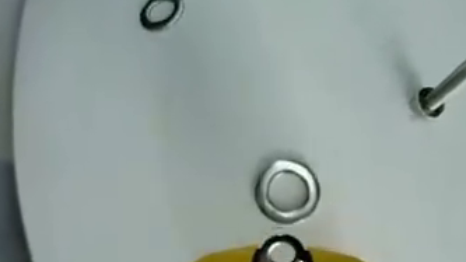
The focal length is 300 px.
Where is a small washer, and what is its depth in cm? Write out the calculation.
Pixel: (290, 167)
Edges: (259, 178), (315, 206)
Apparent span = √((315 − 259)² + (206 − 178)²) = 63 px
Real span ≈ 3.5 cm
Depth = focal length × real span / apparent span = 300 × 3.5 / 63 = 16.7 cm
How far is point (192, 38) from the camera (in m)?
0.193
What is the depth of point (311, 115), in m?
0.173
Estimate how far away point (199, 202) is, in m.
0.162
